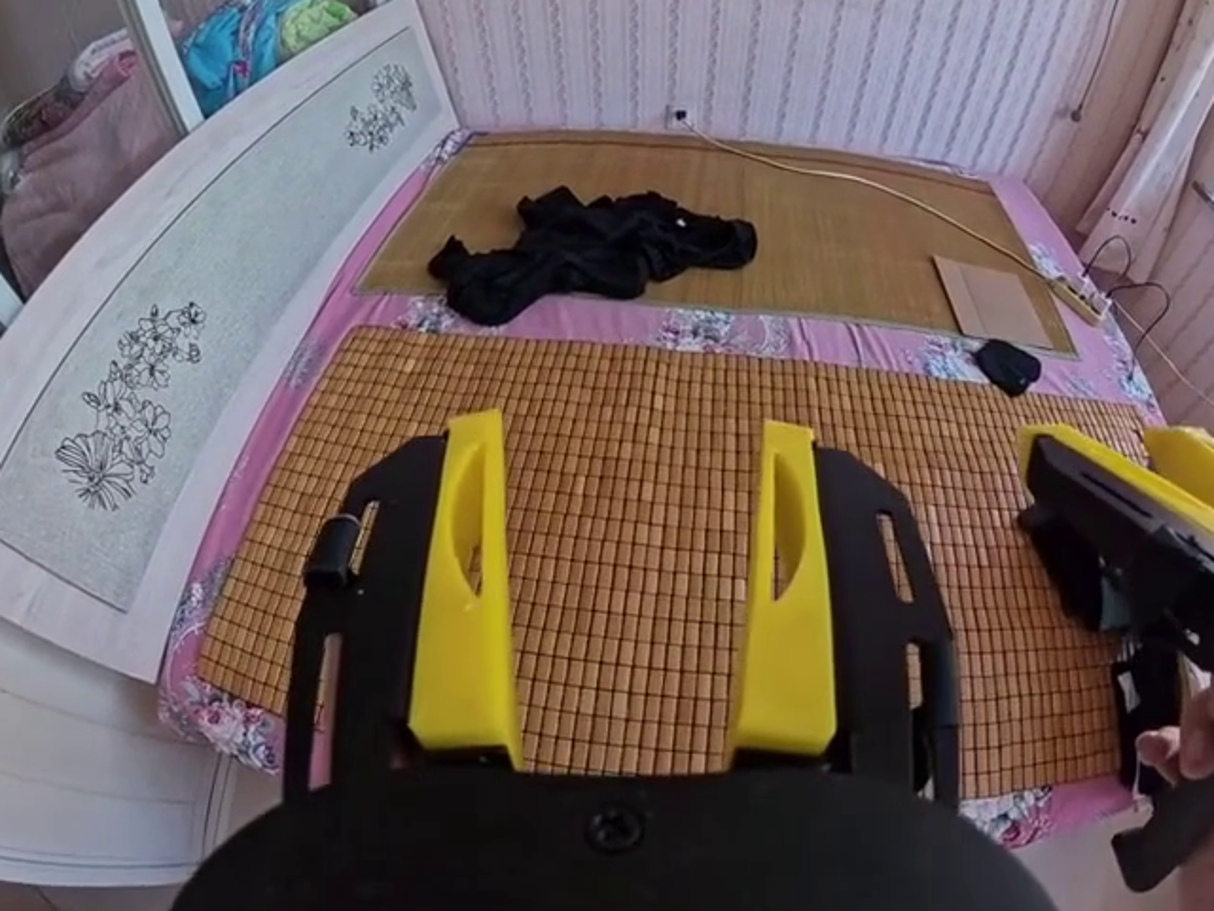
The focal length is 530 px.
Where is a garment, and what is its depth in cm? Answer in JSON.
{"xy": [569, 249], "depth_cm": 112.8}
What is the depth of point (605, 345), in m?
1.04
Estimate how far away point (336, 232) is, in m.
1.12
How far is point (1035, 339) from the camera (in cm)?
106.2
